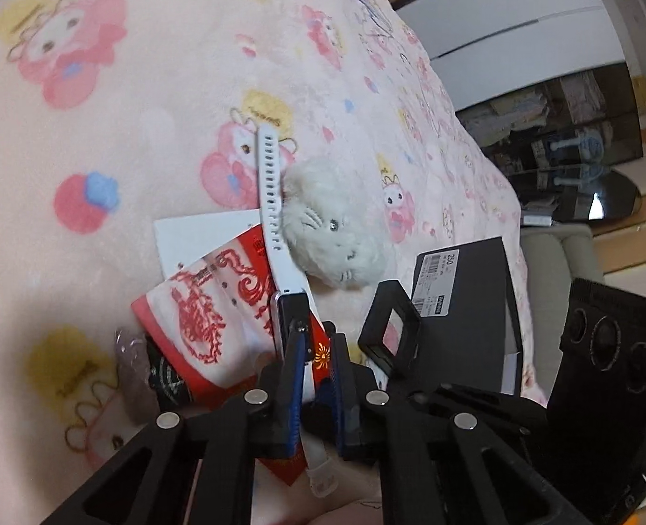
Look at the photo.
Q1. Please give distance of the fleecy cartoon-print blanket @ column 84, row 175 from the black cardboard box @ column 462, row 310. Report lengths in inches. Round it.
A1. The distance is about 12in.

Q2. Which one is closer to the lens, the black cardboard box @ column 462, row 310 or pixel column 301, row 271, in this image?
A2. That's pixel column 301, row 271.

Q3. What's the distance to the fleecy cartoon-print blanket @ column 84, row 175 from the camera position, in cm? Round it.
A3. About 9cm from the camera.

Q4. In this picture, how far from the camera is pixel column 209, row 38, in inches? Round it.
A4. Approximately 6in.

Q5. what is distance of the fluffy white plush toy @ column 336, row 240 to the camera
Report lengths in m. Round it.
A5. 0.17m or so.

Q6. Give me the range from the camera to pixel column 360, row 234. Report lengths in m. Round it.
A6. The camera is 0.18m from pixel column 360, row 234.

